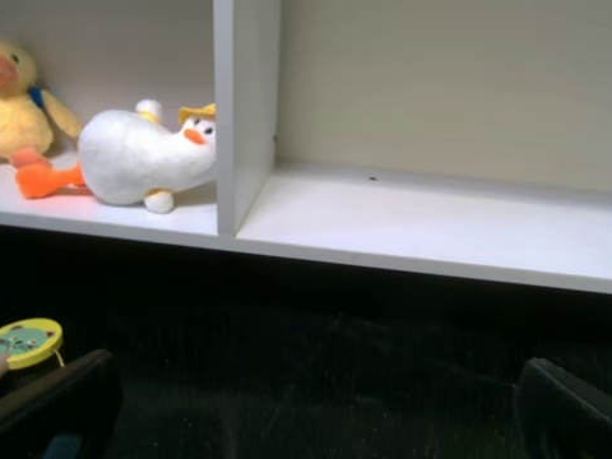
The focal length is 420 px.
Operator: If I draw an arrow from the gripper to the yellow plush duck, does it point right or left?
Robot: left
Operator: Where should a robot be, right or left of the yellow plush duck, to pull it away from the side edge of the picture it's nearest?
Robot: right
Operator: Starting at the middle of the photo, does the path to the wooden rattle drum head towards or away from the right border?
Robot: away from
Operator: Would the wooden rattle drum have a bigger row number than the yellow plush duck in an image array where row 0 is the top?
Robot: yes
